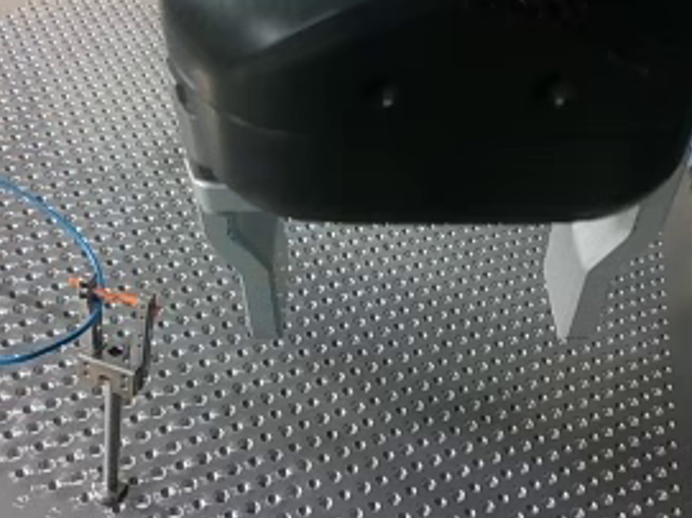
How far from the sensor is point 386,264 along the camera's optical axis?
2.162 ft

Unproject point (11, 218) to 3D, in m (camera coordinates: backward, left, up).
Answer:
(-0.602, 0.256, 0.031)

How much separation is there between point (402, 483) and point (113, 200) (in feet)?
1.08

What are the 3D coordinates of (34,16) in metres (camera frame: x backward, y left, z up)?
(-0.831, 0.327, 0.255)

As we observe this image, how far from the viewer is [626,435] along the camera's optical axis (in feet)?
1.90

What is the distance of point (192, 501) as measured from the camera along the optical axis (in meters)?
0.46

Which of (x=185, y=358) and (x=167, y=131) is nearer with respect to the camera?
(x=185, y=358)

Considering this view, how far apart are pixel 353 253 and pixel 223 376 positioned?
177 millimetres

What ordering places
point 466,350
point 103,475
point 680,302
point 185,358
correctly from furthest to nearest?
point 680,302
point 466,350
point 185,358
point 103,475

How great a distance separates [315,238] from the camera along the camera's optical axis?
66.2 centimetres

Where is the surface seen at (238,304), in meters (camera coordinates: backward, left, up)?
(-0.586, 0.081, -0.035)

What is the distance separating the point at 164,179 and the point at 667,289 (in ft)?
1.55

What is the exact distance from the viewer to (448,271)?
669 mm

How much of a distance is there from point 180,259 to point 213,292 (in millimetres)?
43

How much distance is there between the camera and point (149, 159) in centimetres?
69.3

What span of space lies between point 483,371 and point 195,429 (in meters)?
0.22

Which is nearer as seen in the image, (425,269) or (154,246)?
(154,246)

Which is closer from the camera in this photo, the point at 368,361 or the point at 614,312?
the point at 368,361

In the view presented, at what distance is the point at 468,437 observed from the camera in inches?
21.31

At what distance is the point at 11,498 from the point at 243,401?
15.0cm

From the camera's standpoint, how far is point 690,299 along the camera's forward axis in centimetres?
72.1

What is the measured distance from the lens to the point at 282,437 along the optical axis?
1.665ft

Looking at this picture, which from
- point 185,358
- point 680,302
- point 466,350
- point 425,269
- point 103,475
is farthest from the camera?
point 680,302
